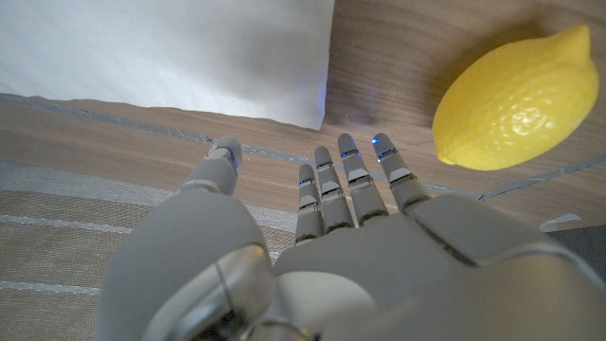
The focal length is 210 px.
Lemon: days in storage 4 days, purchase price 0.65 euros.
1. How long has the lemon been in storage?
The lemon has been in storage for 4 days.
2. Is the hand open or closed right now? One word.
Open
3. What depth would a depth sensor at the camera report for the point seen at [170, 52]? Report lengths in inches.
6
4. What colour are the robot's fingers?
The robot's fingers are grey.
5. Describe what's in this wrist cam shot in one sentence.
A grey robotic hand is reaching over a wood-look surface with a lemon on the right, a white sheet at the upper left and a striped beige fabric at the lower left.
